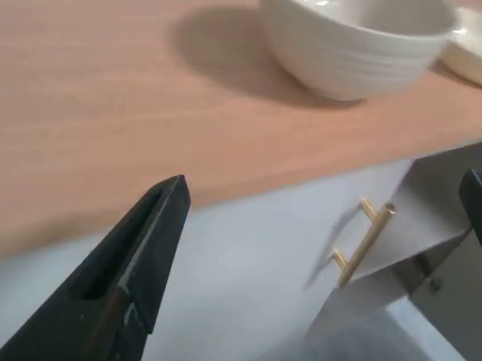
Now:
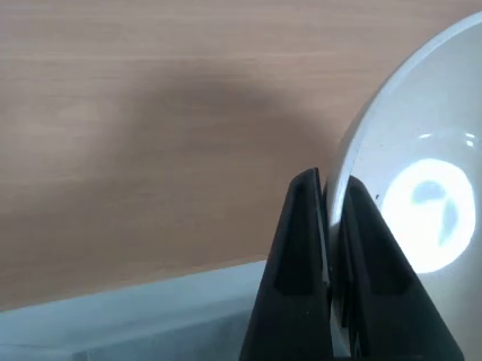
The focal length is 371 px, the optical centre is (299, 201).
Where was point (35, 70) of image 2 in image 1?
[82, 35]
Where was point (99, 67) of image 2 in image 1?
[135, 34]
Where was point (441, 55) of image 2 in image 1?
out of view
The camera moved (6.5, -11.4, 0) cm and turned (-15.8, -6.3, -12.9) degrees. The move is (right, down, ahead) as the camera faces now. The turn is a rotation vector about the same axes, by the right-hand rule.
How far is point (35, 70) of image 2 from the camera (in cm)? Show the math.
In image 1: (82, 35)
Lens distortion: small
Corrected for the turn = (82, 35) rotated by (15.8, 6.3, 12.9) degrees = (156, -144)
Shift in y = -144 − 70 = -214 px
Pixels from centre = -144 − 201 = -345 px
Depth = (focal length × move down − pixels from centre × move ahead) / shift = (371 × (-11.4) − (-345) × 0) / (-214) = (-4229.4 − 0) / (-214) = -4229.4 / (-214) = 19.8 cm
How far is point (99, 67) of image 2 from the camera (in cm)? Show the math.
In image 1: (135, 34)
Lens distortion: small
Corrected for the turn = (135, 34) rotated by (15.8, 6.3, 12.9) degrees = (214, -135)
Shift in y = -135 − 67 = -202 px
Pixels from centre = -135 − 201 = -336 px
Depth = (focal length × move down − pixels from centre × move ahead) / shift = (371 × (-11.4) − (-336) × 0) / (-202) = (-4229.4 − 0) / (-202) = -4229.4 / (-202) = 20.9 cm
